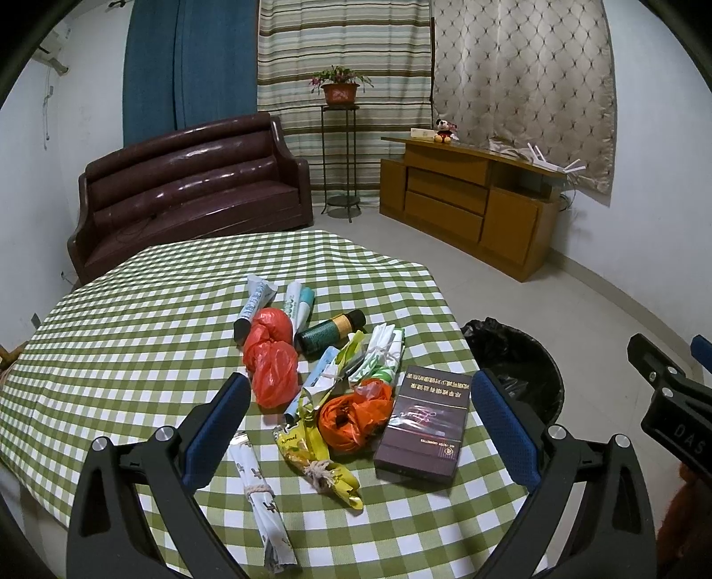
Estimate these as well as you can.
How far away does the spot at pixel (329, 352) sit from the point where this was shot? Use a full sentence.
From the viewpoint of this photo, the spot at pixel (329, 352) is 9.6 in away.

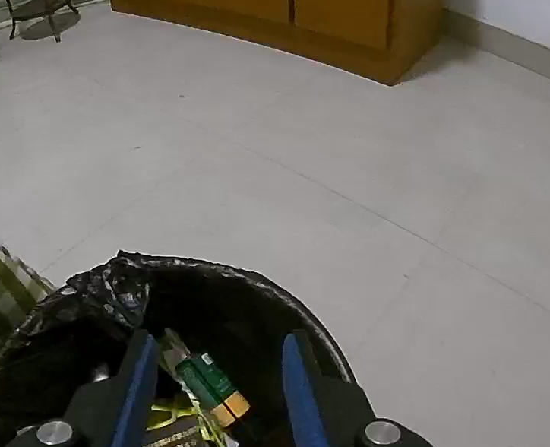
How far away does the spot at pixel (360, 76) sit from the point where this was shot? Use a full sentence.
From the viewpoint of this photo, the spot at pixel (360, 76) is 53.2 in away.

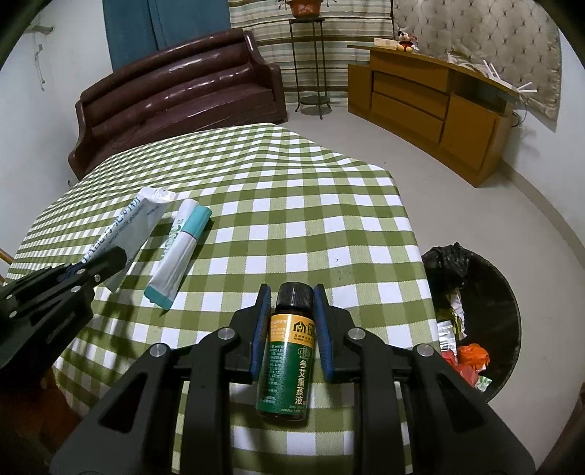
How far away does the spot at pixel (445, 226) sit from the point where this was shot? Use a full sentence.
From the viewpoint of this photo, the spot at pixel (445, 226) is 34.0 in away.

